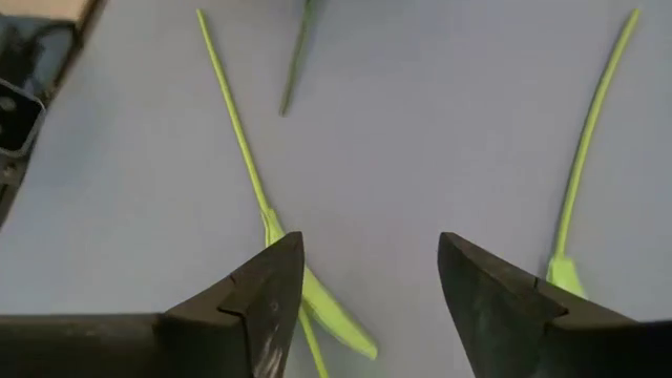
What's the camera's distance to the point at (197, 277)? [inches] 8.4 in
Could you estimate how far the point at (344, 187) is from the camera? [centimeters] 22.0 cm
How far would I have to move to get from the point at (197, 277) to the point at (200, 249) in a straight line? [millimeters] 18 mm
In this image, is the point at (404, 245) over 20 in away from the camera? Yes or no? No
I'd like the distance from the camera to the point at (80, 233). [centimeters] 22.7 cm
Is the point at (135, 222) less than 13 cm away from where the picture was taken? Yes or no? No
